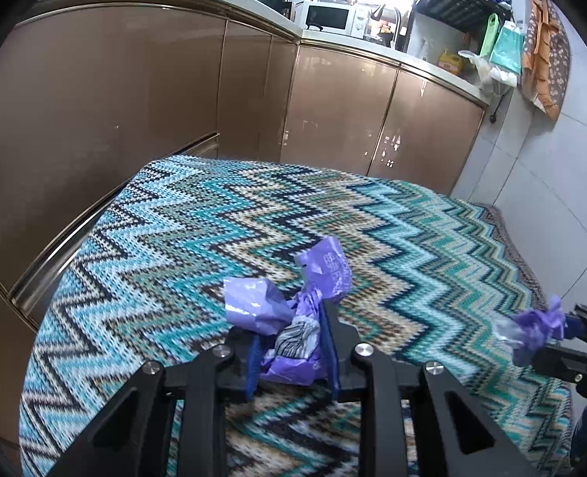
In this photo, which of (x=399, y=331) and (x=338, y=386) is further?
(x=399, y=331)

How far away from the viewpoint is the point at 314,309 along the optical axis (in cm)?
11.3

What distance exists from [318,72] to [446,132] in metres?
0.635

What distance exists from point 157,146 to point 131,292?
0.329m

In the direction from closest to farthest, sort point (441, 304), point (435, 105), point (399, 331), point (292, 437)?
point (292, 437)
point (399, 331)
point (441, 304)
point (435, 105)

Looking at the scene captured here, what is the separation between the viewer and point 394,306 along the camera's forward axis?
170mm

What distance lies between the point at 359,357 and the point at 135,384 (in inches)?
3.07

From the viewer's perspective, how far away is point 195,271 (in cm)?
16.5

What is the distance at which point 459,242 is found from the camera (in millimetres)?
258

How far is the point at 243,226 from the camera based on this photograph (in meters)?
0.210

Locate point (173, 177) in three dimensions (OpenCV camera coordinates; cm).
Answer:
(-14.0, -7.1, 24.5)

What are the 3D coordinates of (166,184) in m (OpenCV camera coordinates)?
(-0.145, -0.063, 0.238)

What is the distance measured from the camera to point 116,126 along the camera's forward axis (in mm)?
246

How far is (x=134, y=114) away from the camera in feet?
0.888

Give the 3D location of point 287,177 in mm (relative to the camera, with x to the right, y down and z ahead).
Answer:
(-7, -75, 285)

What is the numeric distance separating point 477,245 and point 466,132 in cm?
90.7

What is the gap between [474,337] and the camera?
0.152m

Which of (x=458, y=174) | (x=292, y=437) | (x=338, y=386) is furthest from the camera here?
(x=458, y=174)

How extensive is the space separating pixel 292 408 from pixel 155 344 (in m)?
0.090

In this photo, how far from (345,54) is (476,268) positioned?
0.991m

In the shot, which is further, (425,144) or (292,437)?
(425,144)

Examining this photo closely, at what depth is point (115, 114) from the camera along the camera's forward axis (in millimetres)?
233
